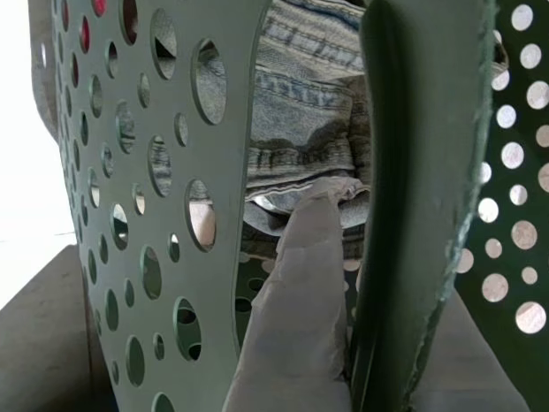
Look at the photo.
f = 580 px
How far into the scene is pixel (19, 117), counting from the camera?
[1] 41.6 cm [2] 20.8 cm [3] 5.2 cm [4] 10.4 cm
1
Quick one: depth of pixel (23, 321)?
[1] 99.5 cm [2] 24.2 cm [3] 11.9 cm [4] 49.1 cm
4
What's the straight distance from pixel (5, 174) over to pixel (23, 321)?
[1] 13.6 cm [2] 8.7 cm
1
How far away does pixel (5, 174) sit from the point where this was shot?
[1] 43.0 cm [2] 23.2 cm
1
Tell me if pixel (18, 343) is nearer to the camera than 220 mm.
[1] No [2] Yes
1
